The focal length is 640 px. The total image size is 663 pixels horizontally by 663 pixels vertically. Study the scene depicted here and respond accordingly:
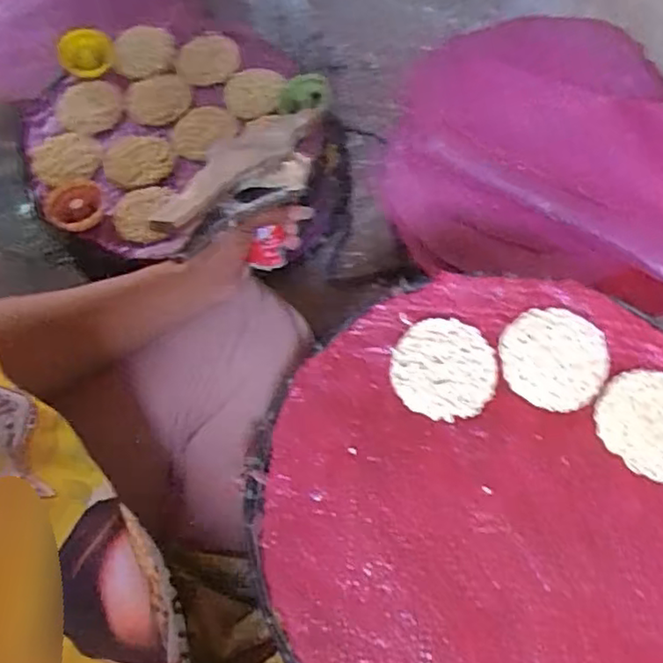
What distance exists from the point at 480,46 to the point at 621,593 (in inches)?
30.76

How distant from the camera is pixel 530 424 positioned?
46.6cm

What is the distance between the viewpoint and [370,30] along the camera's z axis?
3.200ft

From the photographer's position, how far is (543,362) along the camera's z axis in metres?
0.479

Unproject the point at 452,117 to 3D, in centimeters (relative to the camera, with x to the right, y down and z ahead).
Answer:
(16.4, -29.0, 86.3)

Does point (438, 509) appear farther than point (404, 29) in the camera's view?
No

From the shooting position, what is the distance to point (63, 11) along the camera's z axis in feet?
3.071

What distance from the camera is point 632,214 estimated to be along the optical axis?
0.768 metres

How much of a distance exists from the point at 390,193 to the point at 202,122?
0.812ft

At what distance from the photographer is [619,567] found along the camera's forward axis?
1.363ft

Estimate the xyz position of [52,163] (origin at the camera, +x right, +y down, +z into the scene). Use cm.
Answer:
(-31.5, -18.9, 71.8)

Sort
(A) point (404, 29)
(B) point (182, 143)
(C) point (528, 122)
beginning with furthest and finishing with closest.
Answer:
(A) point (404, 29)
(C) point (528, 122)
(B) point (182, 143)

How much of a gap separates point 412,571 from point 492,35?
2.622 ft

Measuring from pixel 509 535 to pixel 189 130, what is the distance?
22.54 inches

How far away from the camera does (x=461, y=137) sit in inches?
33.60

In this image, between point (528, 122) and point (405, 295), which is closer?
point (405, 295)

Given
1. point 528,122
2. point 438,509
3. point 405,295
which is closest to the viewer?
point 438,509

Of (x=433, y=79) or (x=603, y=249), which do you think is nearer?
(x=603, y=249)

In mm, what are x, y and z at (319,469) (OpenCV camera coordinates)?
(-8, 97, 448)

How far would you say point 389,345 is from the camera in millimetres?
494

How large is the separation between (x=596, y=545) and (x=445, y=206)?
487mm

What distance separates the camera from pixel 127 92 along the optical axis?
766mm

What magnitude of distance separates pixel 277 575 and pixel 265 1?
902mm
